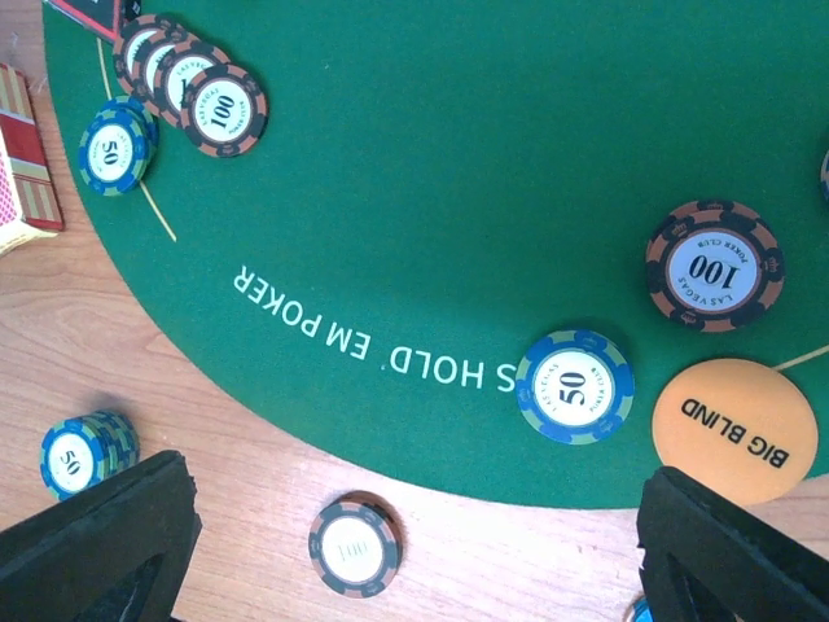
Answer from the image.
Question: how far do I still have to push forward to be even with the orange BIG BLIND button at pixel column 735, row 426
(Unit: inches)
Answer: 2.6 inches

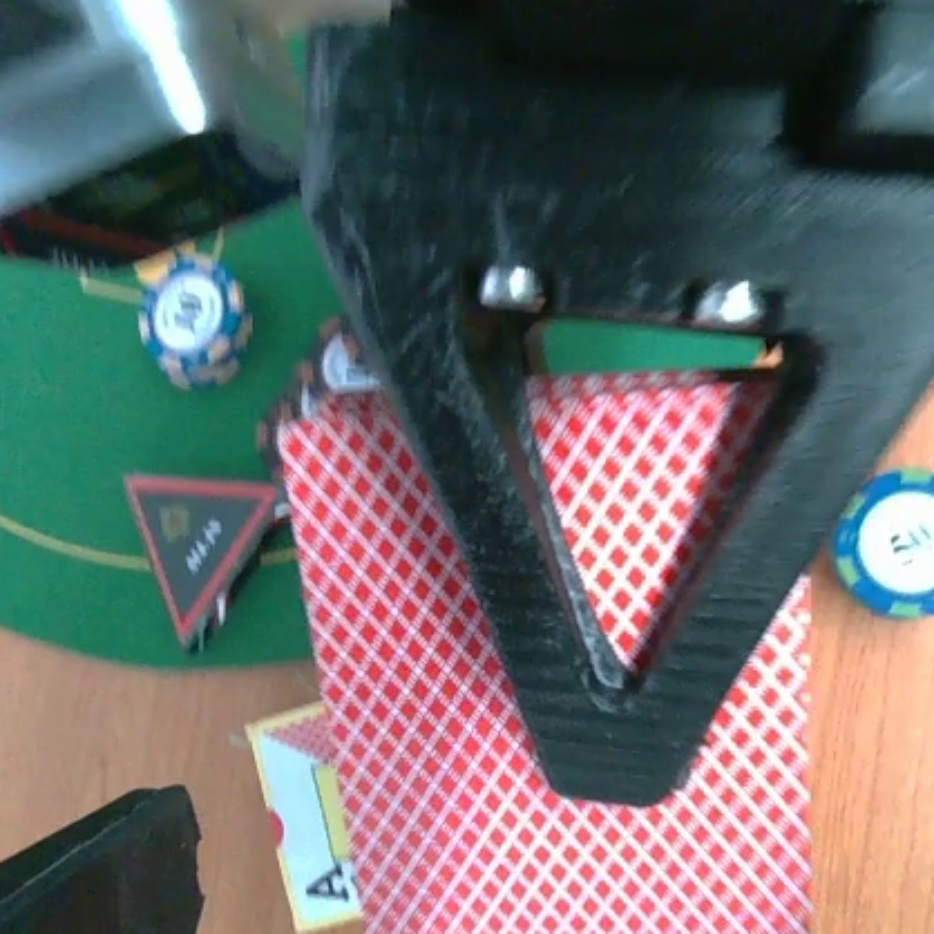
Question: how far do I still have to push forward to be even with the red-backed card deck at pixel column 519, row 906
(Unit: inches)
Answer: 0.7 inches

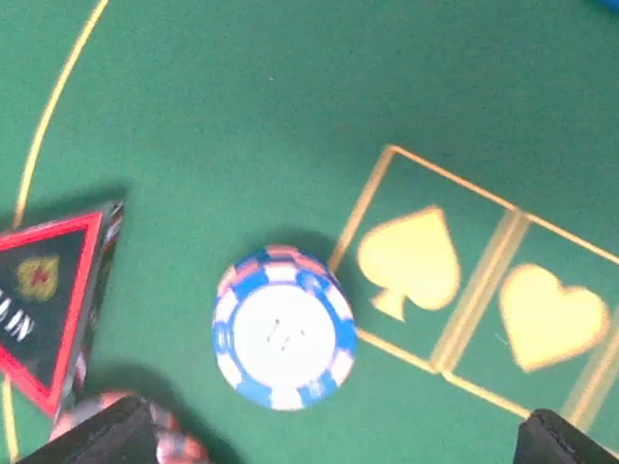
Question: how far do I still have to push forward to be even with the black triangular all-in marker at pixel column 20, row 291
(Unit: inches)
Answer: 2.3 inches

